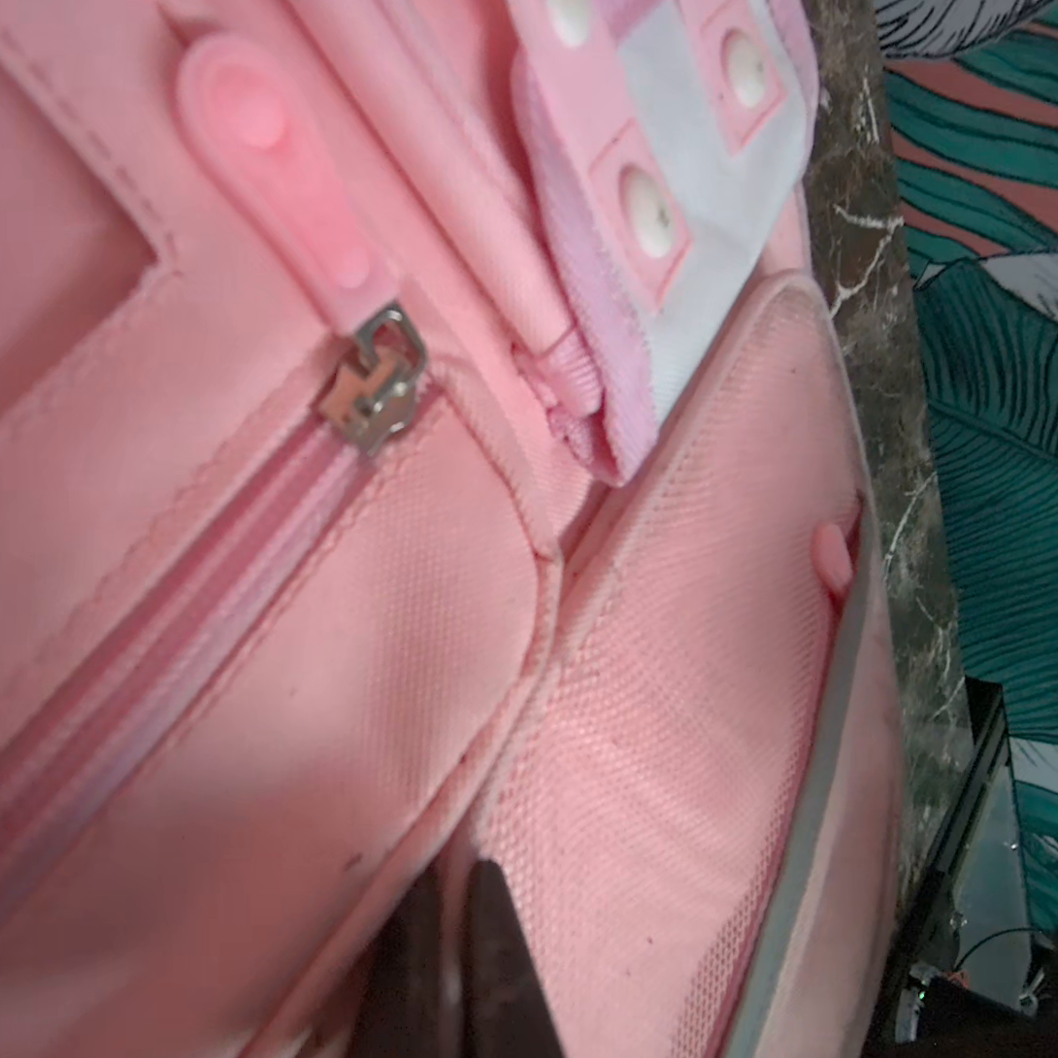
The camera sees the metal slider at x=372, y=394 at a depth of 80 mm.
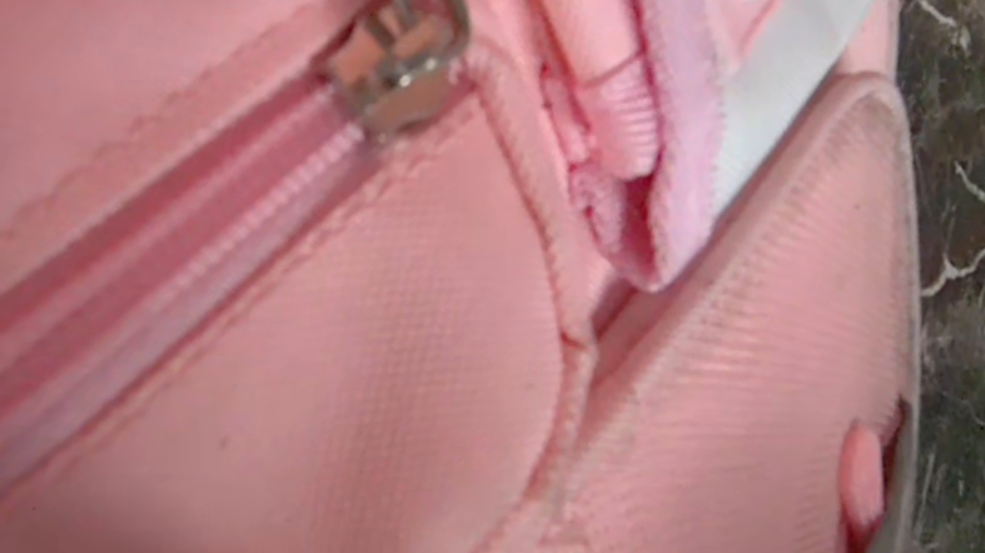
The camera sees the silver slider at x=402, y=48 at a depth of 90 mm.
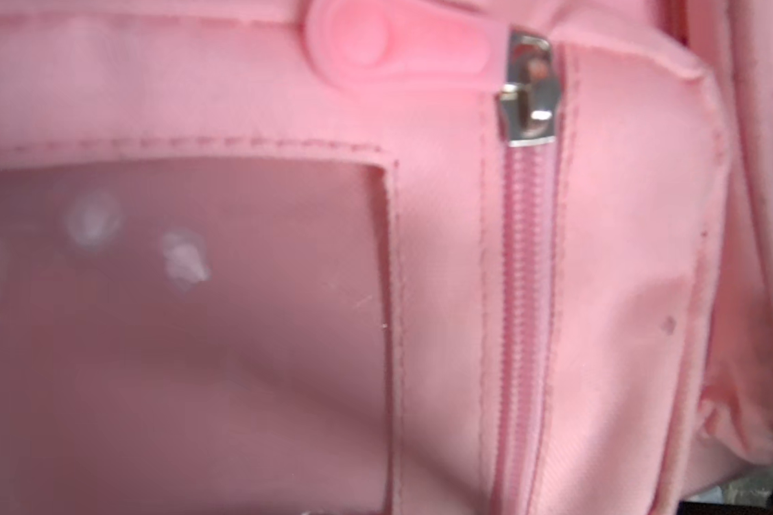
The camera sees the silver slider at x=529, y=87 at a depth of 76 mm.
